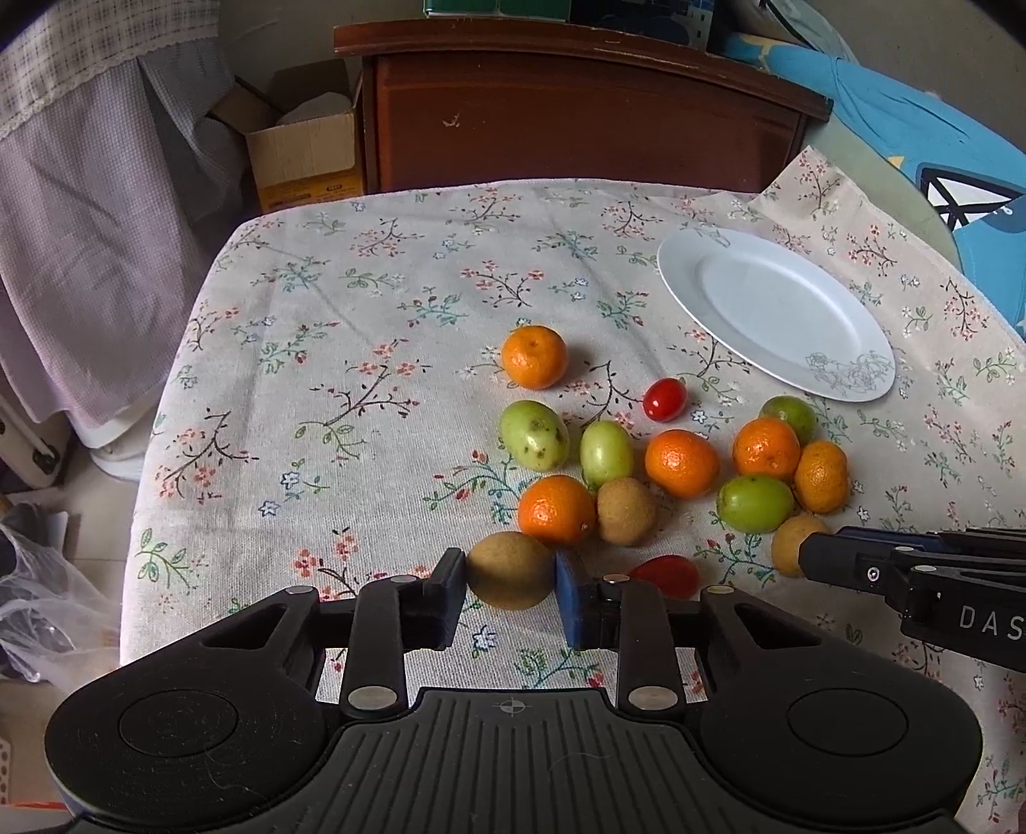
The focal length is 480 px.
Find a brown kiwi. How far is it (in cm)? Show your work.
Position in the image: (628, 510)
Endpoints: (627, 476), (627, 546)
Size in pixels = 546 - 476 = 70 px
Physical size ≈ 2.7 cm
Depth = focal length × physical size / size in pixels = 480 × 2.7 / 70 = 18.5 cm
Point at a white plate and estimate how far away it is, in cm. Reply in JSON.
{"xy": [771, 305], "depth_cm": 31.7}
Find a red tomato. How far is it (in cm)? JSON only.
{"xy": [664, 403], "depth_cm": 22.9}
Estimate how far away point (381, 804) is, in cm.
4.1
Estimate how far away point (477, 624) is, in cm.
16.5
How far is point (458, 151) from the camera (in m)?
0.364
